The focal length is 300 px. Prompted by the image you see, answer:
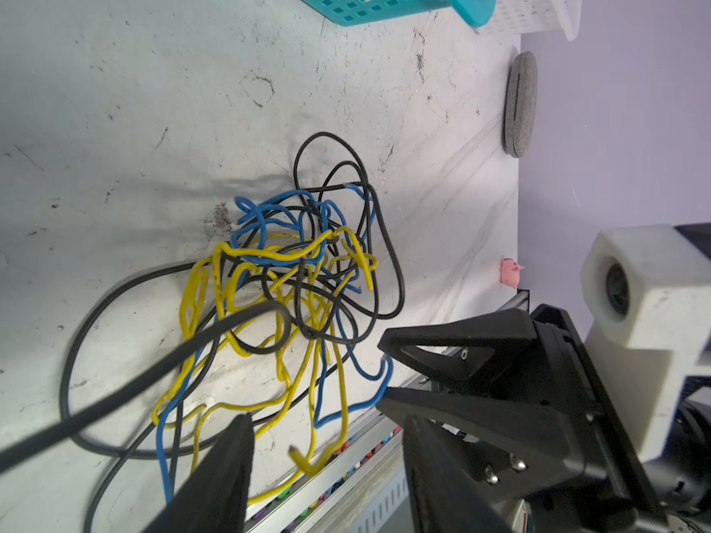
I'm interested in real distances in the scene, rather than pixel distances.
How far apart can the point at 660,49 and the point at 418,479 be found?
0.726 meters

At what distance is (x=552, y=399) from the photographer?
0.487 feet

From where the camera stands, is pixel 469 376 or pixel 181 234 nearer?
pixel 181 234

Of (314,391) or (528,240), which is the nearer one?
(314,391)

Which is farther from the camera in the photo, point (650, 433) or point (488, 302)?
point (488, 302)

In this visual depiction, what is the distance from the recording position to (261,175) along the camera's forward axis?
0.649ft

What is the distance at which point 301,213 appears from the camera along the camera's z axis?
8.05 inches

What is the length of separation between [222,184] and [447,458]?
0.568ft

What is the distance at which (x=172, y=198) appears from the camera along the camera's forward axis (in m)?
0.159

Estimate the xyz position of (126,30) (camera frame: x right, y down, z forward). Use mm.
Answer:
(-114, -110, 138)

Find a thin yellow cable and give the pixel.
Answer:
(305, 464)

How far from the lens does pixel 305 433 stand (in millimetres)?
242

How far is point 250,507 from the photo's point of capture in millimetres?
212

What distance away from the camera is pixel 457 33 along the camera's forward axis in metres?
0.385

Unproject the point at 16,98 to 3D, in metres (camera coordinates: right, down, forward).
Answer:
(-0.142, -0.065, 0.113)

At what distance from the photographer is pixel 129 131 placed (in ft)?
0.467

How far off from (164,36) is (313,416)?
0.251 meters

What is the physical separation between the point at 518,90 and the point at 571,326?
0.459 metres
